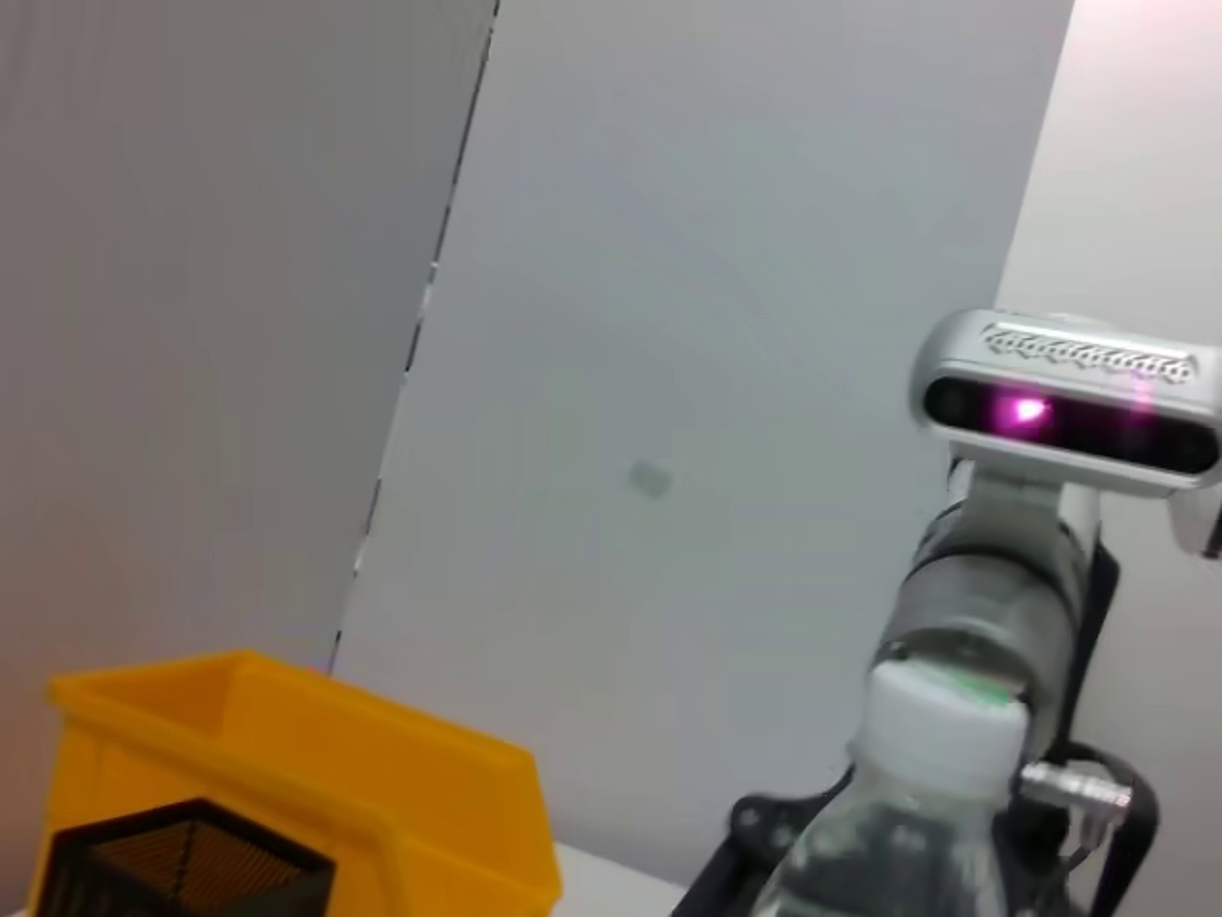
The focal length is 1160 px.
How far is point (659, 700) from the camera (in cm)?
83.6
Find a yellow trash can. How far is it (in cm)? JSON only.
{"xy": [426, 810], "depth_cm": 59.7}
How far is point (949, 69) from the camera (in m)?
0.794
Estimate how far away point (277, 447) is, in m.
0.724
